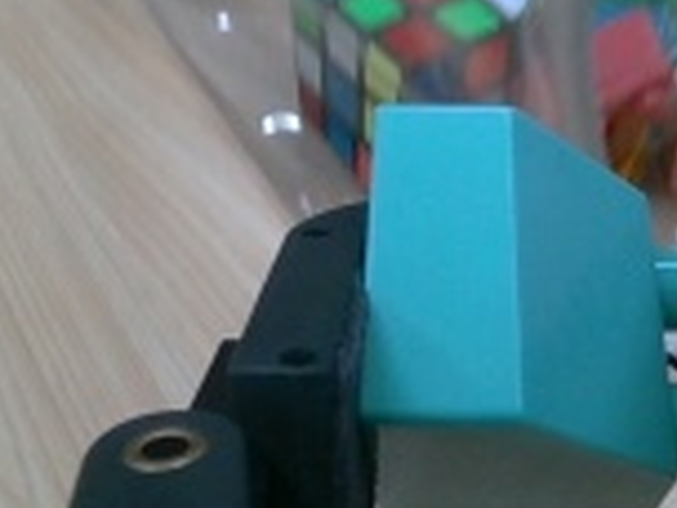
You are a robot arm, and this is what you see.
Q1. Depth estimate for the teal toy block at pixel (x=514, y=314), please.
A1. 8.2 cm

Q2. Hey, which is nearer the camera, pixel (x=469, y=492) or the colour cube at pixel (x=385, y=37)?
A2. pixel (x=469, y=492)

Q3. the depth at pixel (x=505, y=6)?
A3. 26.1 cm

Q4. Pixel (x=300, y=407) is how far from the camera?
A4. 7.1 cm

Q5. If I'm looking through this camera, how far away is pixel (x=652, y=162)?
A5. 29.0 cm

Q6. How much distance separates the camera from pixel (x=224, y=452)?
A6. 6.9 cm

